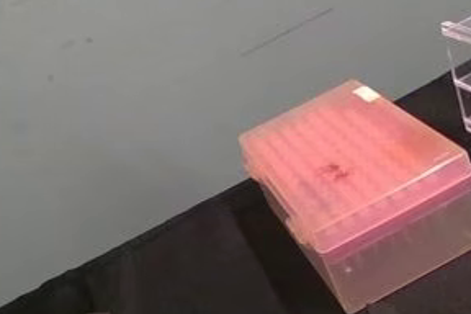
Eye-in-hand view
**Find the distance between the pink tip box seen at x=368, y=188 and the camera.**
Approx. 11.9 inches

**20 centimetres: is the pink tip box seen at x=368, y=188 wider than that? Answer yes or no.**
No

